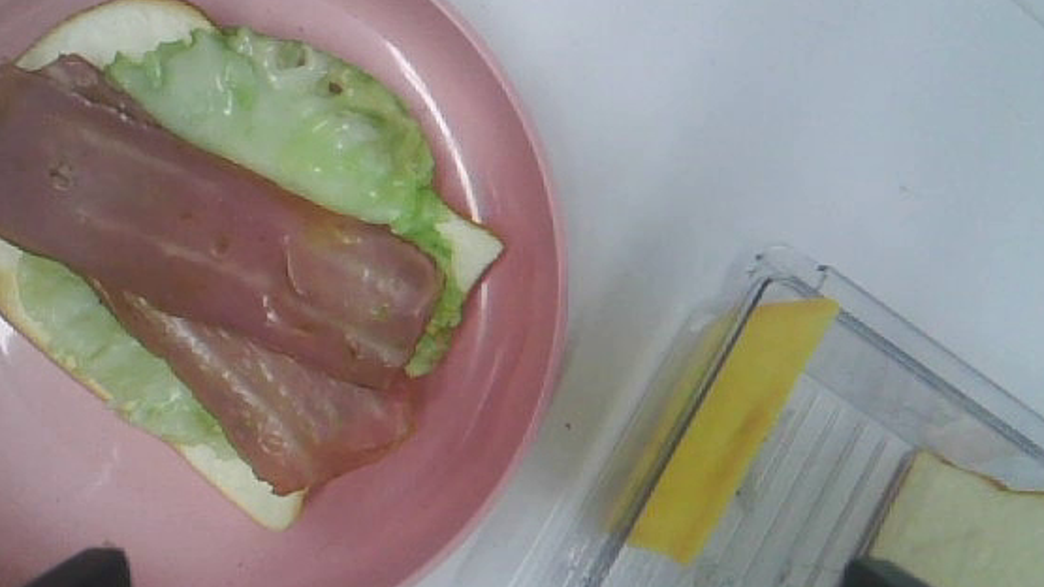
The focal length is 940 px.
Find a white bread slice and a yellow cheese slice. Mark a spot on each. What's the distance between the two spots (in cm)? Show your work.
White bread slice: pixel (1009, 554), depth ≈ 28.4 cm
Yellow cheese slice: pixel (738, 412), depth ≈ 24.8 cm
Difference across the image ≈ 9.9 cm
Depth difference = 28.4 - 24.8 = 3.6 cm
Total distance = √(difference across the image² + depth difference²) = √(9.9² + 3.6²) = 10.5 cm
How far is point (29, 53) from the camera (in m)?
0.246
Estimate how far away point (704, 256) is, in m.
0.321
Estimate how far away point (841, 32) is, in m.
0.330
